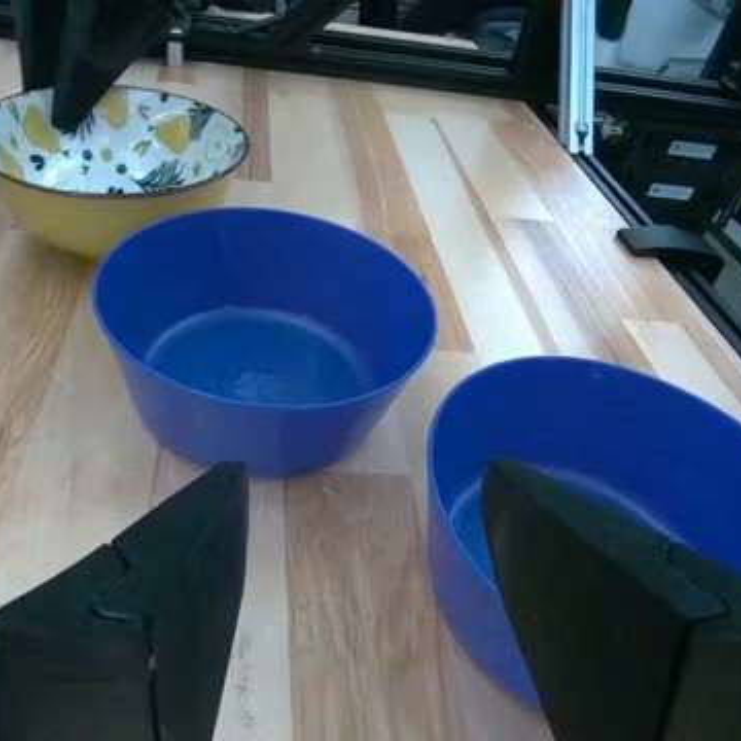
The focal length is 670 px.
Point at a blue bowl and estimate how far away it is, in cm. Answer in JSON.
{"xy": [268, 315], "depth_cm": 29.7}
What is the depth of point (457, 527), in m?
0.23
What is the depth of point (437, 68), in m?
0.59
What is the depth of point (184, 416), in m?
0.21
